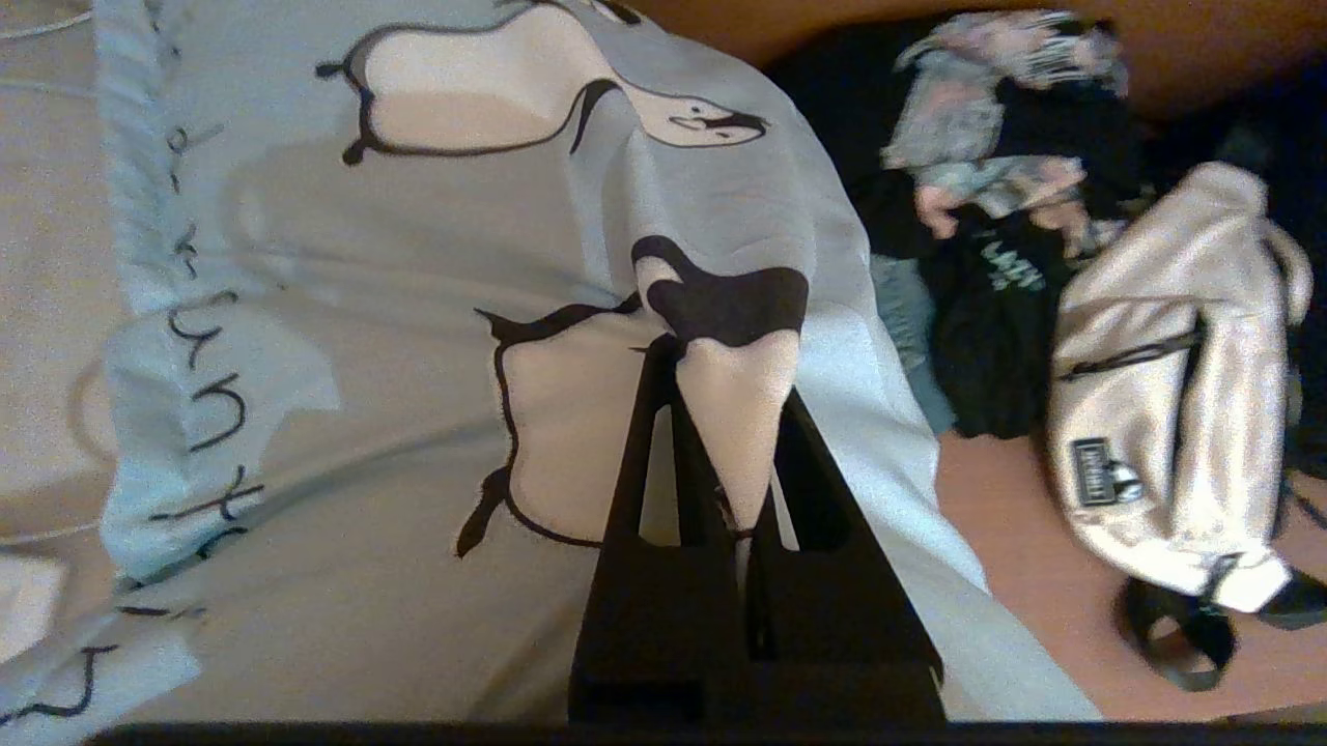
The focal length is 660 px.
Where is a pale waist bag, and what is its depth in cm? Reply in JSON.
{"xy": [1186, 304], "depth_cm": 41.3}
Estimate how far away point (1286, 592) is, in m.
0.496
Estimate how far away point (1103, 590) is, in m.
0.503
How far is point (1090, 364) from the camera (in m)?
0.442
